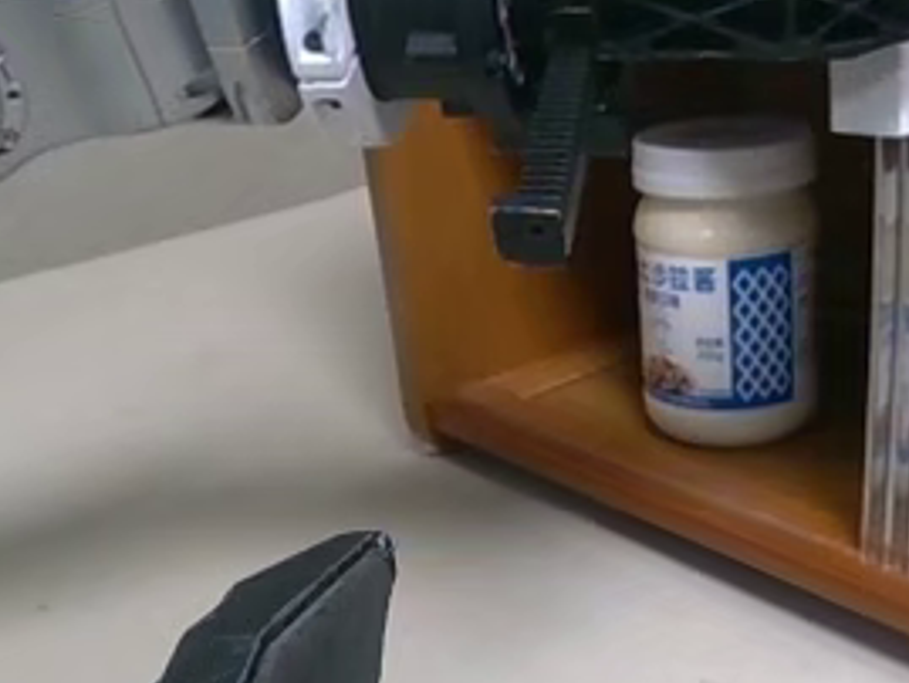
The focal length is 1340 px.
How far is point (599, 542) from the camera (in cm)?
39.4
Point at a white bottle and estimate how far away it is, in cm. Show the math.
Pixel: (724, 221)
Opposite edges: (721, 120), (735, 445)
Span in pixels = sqrt((735 - 721)^2 + (445 - 120)^2) = 325 px
Physical span ≈ 9.4 cm
Distance from the camera = focal length * physical span / span in pixels = 1340 * 9.4 / 325 = 38.8 cm
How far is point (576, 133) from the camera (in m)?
0.248
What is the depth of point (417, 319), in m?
0.442
